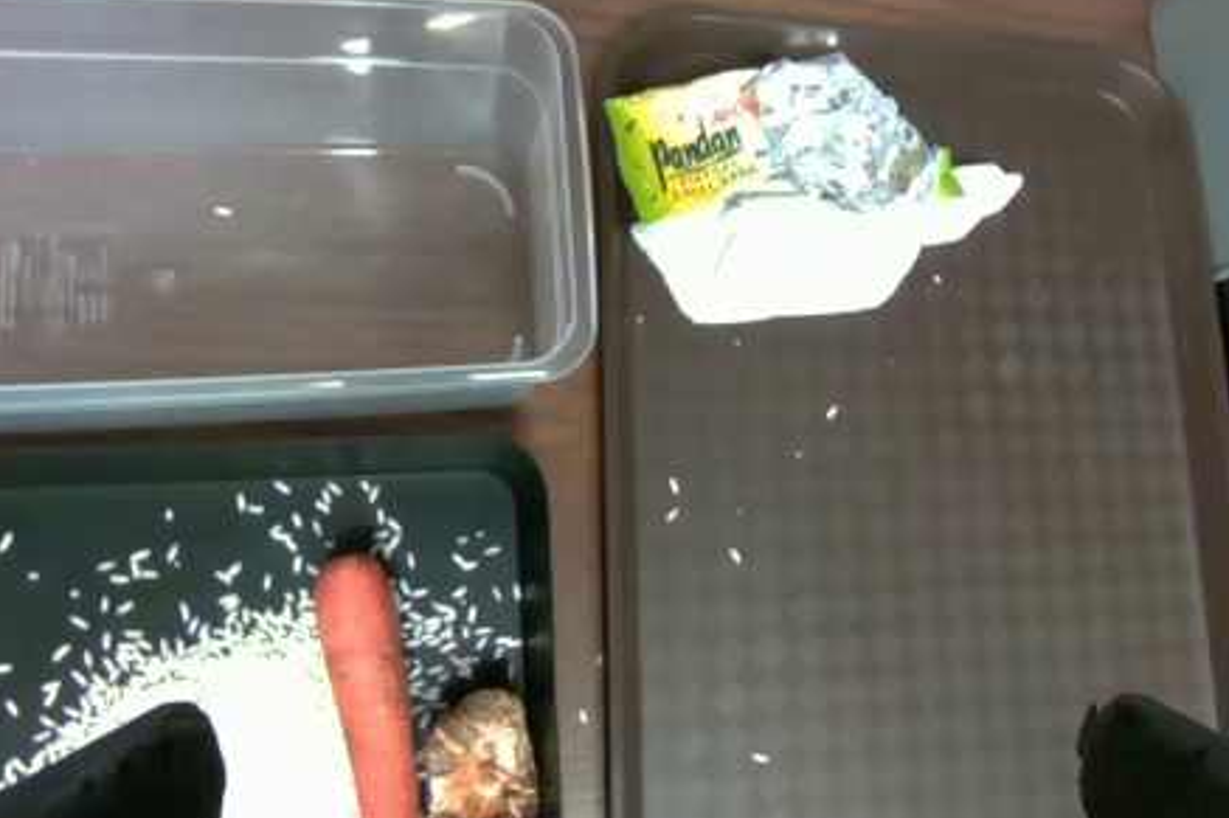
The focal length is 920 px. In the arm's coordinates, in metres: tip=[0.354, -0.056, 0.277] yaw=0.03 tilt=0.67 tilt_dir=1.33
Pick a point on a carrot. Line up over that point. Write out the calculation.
Carrot: pixel (355, 605)
Where the gripper would land: (504, 638)
Offset right in the picture ≈ -0.055 m
Offset up in the picture ≈ 0.013 m
Picture right, in the arm's axes = (cos(yaw), sin(yaw)) = (cos(0.03), sin(0.03)) = (1.000, 0.030)
Picture up, in the arm's axes = (-sin(yaw), cos(yaw)) = (-0.030, 1.000)
Move = offset right × picture right + offset up × picture up = -0.055 × (1.000, 0.030) + 0.013 × (-0.030, 1.000) = (-0.055, 0.011) m
New position = tip + move = (0.354, -0.056) + (-0.055, 0.011) = (0.299, -0.045) m
Length of the move = √((-0.055)² + 0.011²) = 0.056 m
Already lined up (within 0.02 m)? 0.056 ≥ 0.02, so no
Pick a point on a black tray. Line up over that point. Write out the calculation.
Black tray: pixel (80, 498)
Where the gripper would land: (504, 638)
Offset right in the picture ≈ -0.161 m
Offset up in the picture ≈ 0.051 m
Picture right, in the arm's axes = (cos(yaw), sin(yaw)) = (cos(0.03), sin(0.03)) = (1.000, 0.030)
Picture up, in the arm's axes = (-sin(yaw), cos(yaw)) = (-0.030, 1.000)
Move = offset right × picture right + offset up × picture up = -0.161 × (1.000, 0.030) + 0.051 × (-0.030, 1.000) = (-0.163, 0.046) m
New position = tip + move = (0.354, -0.056) + (-0.163, 0.046) = (0.191, -0.010) m
Length of the move = √((-0.163)² + 0.046²) = 0.169 m
Already lined up (within 0.02 m)? 0.169 ≥ 0.02, so no
